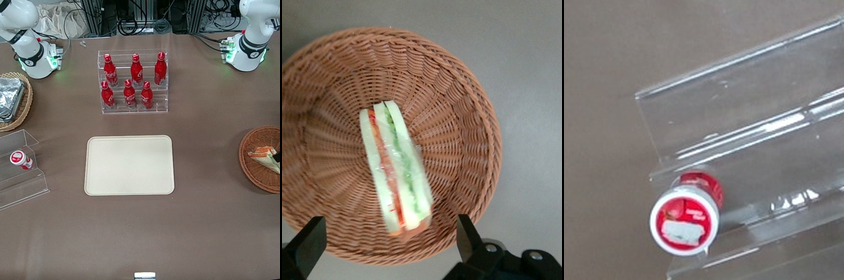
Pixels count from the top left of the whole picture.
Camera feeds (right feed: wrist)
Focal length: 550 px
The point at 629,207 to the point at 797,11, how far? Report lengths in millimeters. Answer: 280mm.
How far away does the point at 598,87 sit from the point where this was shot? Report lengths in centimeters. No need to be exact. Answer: 59cm.
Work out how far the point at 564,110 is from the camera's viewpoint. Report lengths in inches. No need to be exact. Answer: 24in.
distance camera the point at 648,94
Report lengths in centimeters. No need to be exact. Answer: 58cm.
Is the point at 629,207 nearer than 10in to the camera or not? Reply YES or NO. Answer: NO.
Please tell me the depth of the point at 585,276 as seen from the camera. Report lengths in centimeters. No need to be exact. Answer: 63cm.
